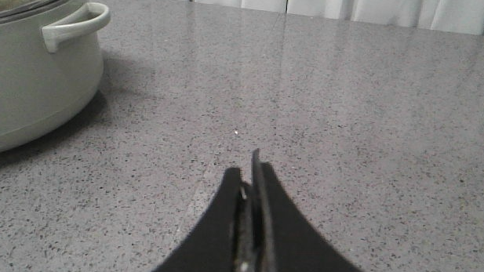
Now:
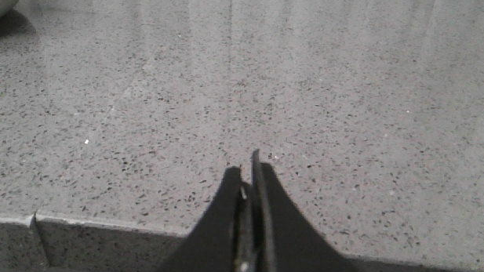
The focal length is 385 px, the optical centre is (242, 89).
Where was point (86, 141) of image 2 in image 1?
hidden
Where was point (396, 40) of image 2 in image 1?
[445, 148]
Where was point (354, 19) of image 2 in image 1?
[404, 113]
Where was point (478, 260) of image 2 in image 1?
out of view
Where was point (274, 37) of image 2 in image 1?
[324, 137]
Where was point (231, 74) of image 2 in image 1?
hidden
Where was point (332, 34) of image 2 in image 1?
[381, 136]
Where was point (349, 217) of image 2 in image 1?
out of view
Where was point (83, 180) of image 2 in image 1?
out of view
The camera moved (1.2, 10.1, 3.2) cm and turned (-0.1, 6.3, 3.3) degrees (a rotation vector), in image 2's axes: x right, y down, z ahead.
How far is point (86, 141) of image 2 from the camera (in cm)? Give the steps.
Same point in image 1: hidden, so can't triangulate
Depth by eye ≈ 24.0 cm
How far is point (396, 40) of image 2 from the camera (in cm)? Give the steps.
Same point in image 1: (445, 148)
Lens distortion: small
With the camera's turn undone = (445, 148) rotated by (0.1, -6.3, -3.3) degrees = (396, 134)
Parallax in y = 134 − 40 = 94 px
Pixels from centre = 134 − 89 = 45 px
Depth = (focal length × move down − pixels from centre × move ahead) ÷ parallax = (385 × 10.1 − 45 × 3.2) ÷ 94 = (3888.5 − 144) ÷ 94 = 3744.5 ÷ 94 = 39.8 cm
